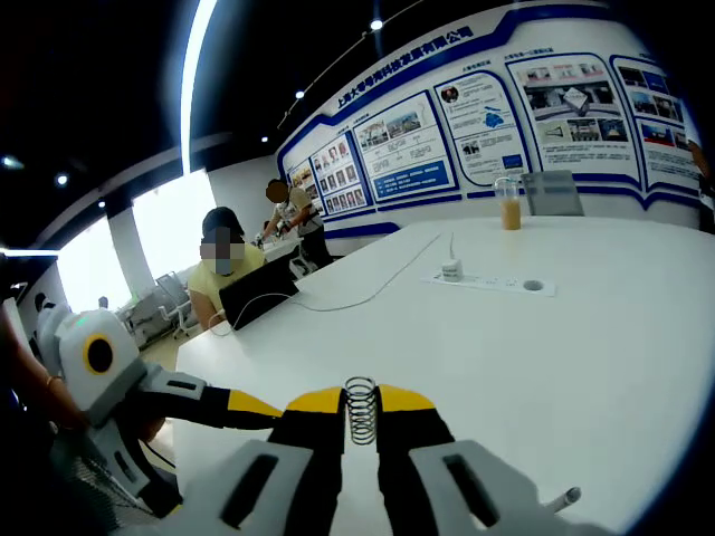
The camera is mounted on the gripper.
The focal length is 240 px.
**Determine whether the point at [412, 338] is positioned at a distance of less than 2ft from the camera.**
Yes

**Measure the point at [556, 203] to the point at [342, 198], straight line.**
9.5ft

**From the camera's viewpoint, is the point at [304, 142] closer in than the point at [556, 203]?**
No

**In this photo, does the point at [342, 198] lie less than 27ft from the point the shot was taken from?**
Yes

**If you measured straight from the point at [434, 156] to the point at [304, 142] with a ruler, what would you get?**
8.0ft

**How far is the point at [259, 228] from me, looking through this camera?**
14.4ft

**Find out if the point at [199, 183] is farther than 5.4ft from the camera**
Yes

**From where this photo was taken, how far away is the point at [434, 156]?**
6.7ft

